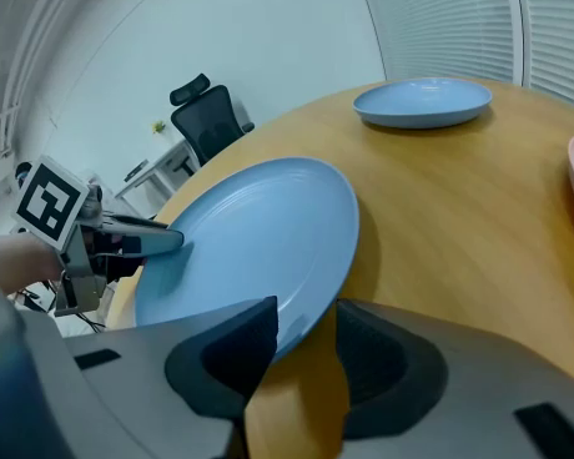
Q: is the surface at column 296, row 356 closer than 10 in to the camera
Return a boolean.
A: True
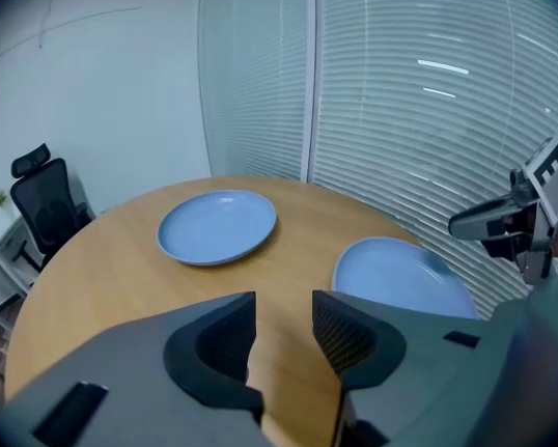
Q: is the surface at column 364, row 102 closer than 9 in to the camera
Return a boolean.
A: False
